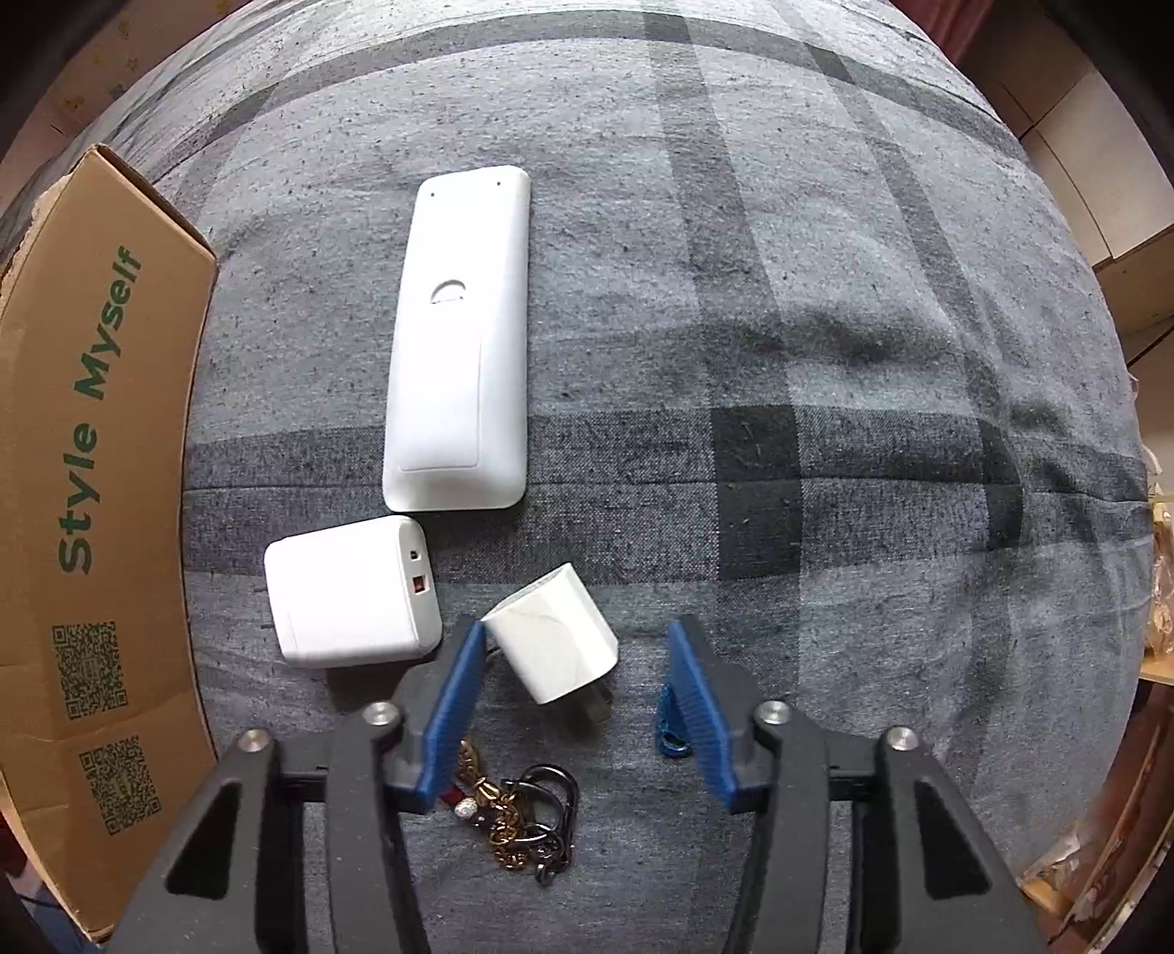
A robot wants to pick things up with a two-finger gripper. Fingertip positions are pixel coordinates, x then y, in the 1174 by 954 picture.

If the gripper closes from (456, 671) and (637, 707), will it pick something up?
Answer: No

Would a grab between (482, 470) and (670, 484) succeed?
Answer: No

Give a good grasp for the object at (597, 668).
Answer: [[484, 672], [631, 586]]

